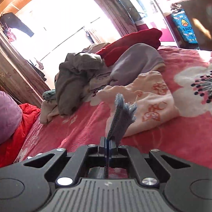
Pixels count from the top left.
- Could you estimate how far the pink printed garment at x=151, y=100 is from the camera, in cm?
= 28.2
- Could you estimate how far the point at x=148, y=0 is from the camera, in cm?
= 124.9
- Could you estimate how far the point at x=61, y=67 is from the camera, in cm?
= 67.4
